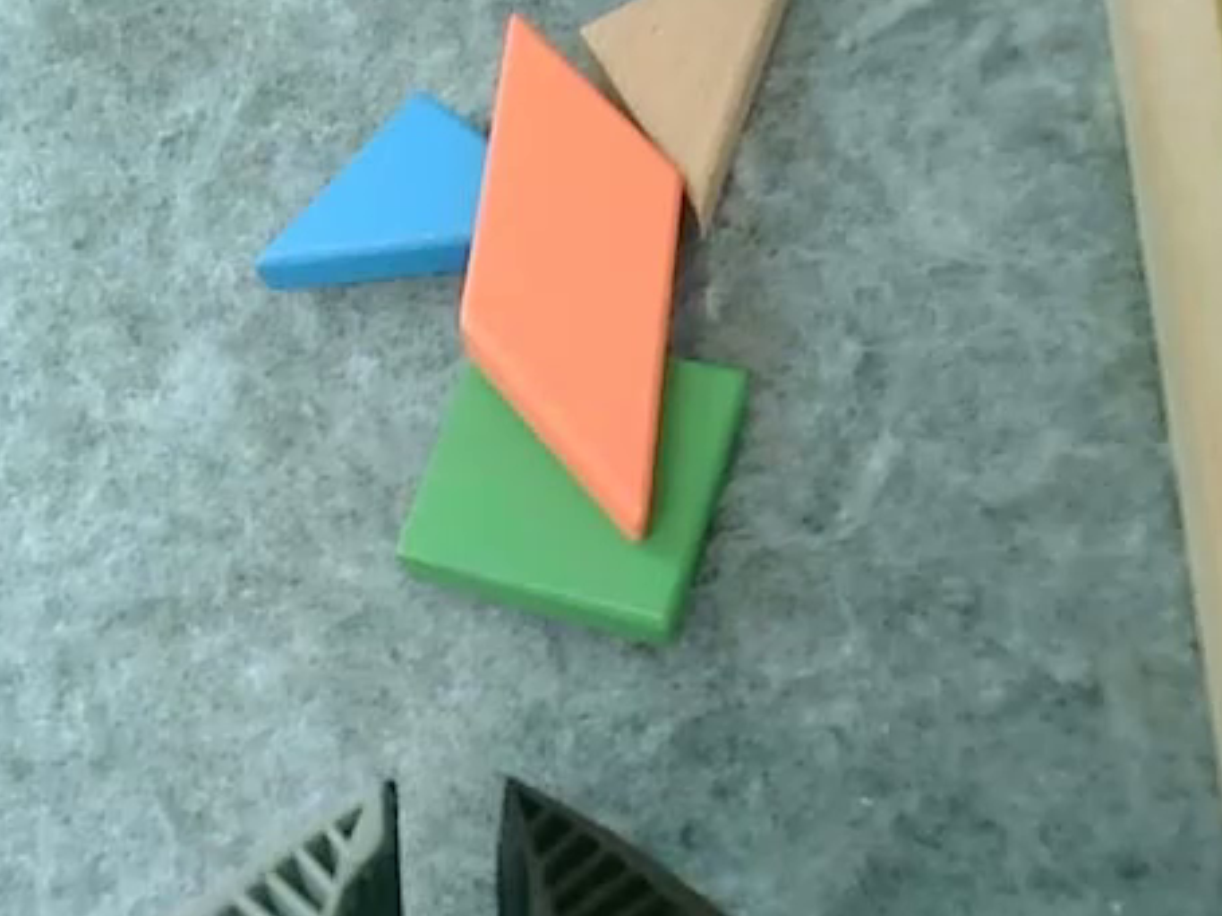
[request] With the gripper opened to 4 cm, will the blue triangle located at (x=380, y=208) fit between the fingers? (Y/N)
[reply] Y
[request] Length of the straight line joining the tan triangle located at (x=699, y=55) and the orange parallelogram located at (x=576, y=267)?
[reply] 3.5 cm
[request] Estimate the camera's range to the orange parallelogram.
[reply] 14.1 cm
